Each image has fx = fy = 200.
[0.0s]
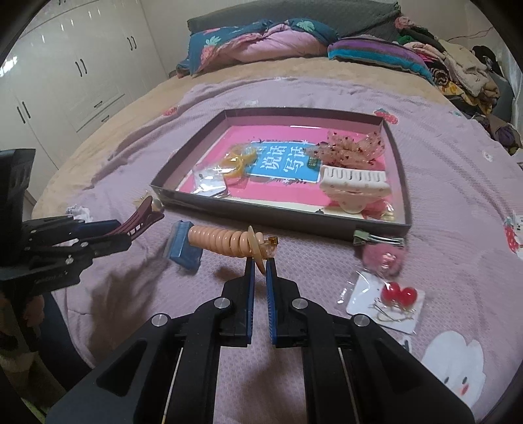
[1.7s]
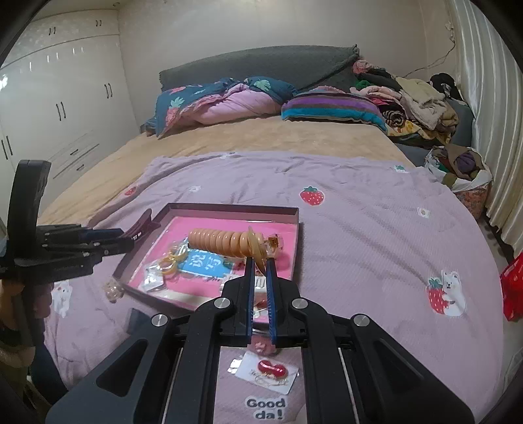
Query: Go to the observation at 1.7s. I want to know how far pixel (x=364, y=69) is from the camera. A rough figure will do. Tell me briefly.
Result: About 127 centimeters from the camera.
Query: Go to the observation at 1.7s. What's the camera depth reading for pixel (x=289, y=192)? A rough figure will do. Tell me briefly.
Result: The depth is 47 centimeters.
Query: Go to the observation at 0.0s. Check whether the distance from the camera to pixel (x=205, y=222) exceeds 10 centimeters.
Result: yes
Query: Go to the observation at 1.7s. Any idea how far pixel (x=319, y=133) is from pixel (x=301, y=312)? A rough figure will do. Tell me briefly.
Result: 91 centimeters or so.
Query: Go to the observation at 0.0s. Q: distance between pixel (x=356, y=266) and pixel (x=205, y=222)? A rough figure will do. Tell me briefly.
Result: I'd say 17 centimeters.
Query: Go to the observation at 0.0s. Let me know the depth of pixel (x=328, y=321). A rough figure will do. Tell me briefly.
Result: 6 centimeters, roughly.
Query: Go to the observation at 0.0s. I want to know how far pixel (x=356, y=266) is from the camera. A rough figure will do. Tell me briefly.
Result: Maybe 16 centimeters.
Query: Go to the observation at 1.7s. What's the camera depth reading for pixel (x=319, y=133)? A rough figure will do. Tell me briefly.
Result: About 84 centimeters.
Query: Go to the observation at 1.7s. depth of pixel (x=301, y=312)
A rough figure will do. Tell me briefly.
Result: The depth is 7 centimeters.
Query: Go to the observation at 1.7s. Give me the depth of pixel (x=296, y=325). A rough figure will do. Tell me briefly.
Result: Estimated at 7 centimeters.
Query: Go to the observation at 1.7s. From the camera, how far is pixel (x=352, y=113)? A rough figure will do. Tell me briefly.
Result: Maybe 93 centimeters.
